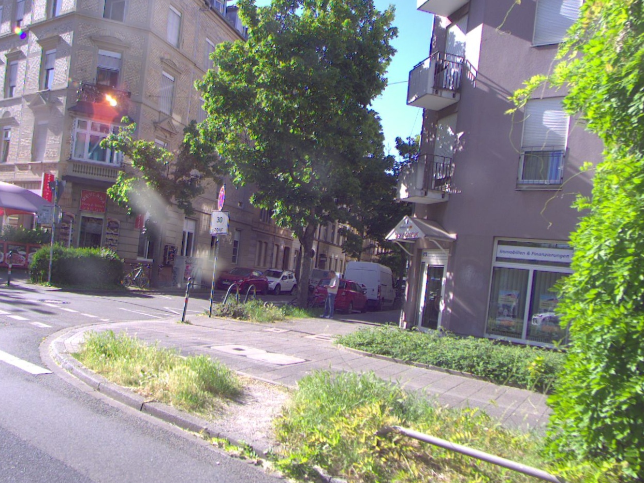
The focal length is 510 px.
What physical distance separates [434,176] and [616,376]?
504 inches

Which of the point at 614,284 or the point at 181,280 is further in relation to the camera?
the point at 181,280

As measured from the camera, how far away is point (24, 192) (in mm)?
22311

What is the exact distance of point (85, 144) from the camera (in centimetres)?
2382

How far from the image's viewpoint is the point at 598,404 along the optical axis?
385cm

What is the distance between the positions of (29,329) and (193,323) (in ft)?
12.8

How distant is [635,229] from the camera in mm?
4007

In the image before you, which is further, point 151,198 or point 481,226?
point 151,198

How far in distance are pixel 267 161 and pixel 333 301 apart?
17.0 ft

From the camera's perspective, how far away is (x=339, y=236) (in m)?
58.7

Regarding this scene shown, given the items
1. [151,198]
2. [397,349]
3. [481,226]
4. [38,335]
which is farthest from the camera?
[151,198]

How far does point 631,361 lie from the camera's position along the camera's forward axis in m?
3.63

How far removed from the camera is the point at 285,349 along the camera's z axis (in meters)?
9.07

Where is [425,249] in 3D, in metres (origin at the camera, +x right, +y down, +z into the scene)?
(3.18, 0.26, 16.37)

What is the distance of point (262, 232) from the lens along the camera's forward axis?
3973 cm

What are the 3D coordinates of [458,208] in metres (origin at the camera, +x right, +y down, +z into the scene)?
(3.76, -0.86, 14.88)

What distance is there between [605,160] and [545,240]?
9.83 meters

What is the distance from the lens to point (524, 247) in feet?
45.9

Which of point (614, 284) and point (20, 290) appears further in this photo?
point (20, 290)

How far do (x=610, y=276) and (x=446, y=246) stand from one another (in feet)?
36.8

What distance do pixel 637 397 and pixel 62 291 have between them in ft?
51.8

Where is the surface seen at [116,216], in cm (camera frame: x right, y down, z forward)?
(-1039, -124, 2494)

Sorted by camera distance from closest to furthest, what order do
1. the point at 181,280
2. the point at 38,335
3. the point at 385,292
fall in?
the point at 38,335, the point at 181,280, the point at 385,292
